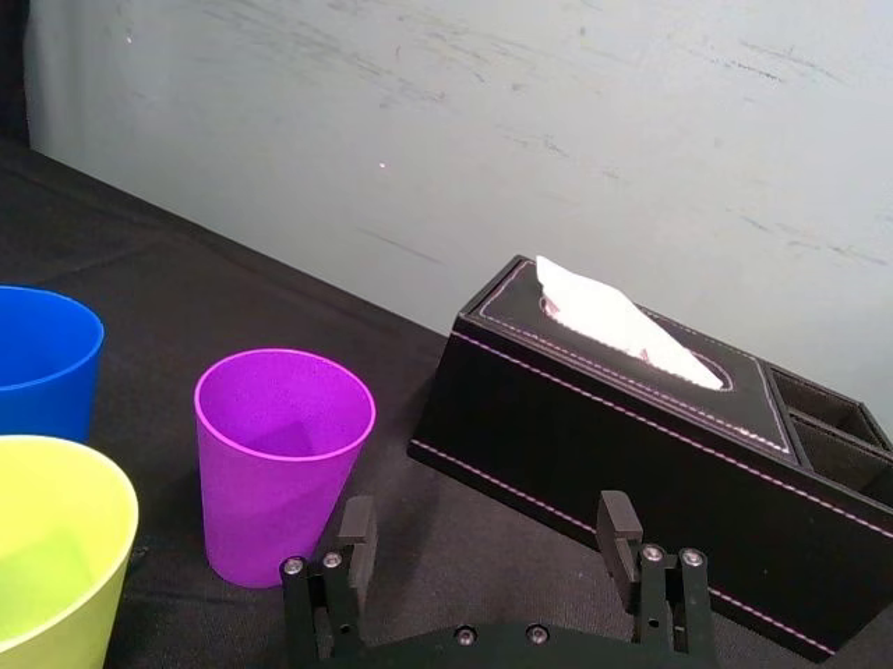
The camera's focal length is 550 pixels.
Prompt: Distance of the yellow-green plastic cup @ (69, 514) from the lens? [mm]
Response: About 159 mm

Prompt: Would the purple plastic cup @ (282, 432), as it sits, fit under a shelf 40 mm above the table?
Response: No

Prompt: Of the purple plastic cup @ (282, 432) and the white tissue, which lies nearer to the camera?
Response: The purple plastic cup

